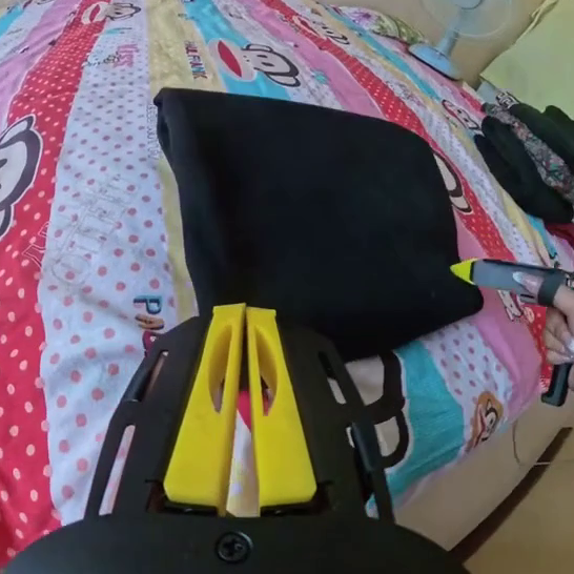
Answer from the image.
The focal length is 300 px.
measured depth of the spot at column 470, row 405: 22.7 cm
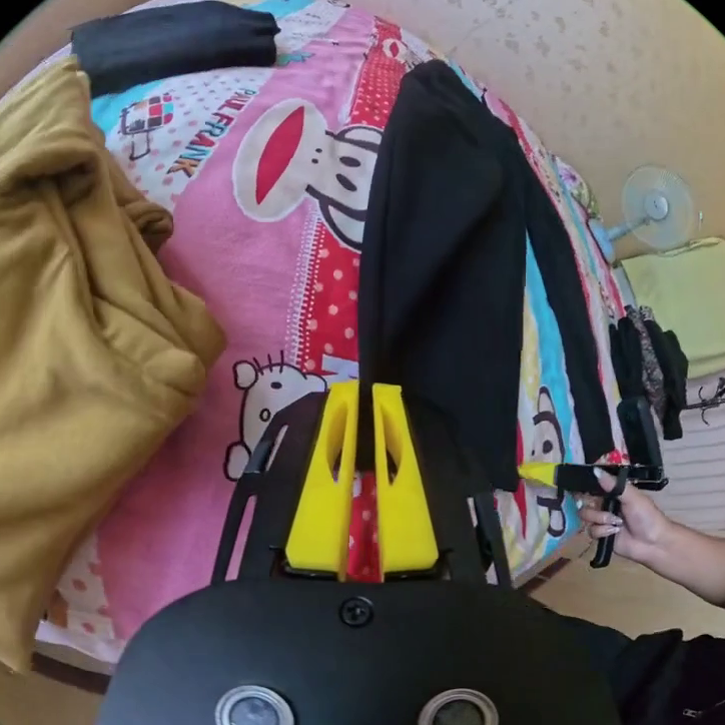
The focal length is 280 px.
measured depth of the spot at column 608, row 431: 41.9 cm
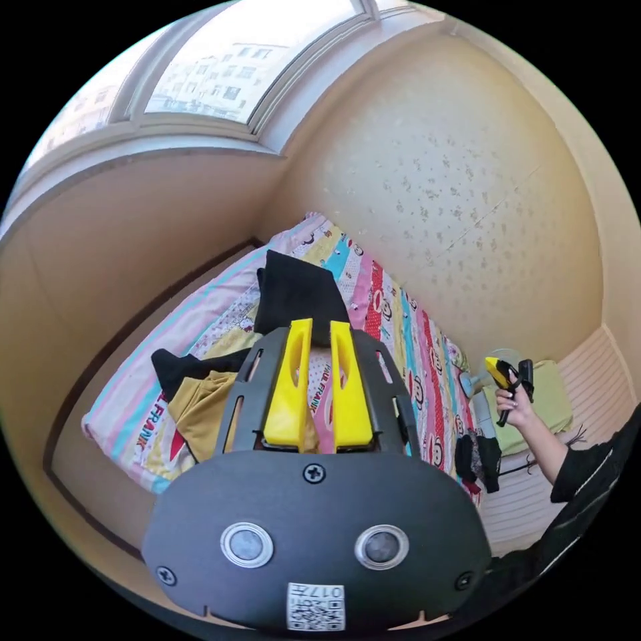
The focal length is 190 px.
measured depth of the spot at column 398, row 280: 139.4 cm
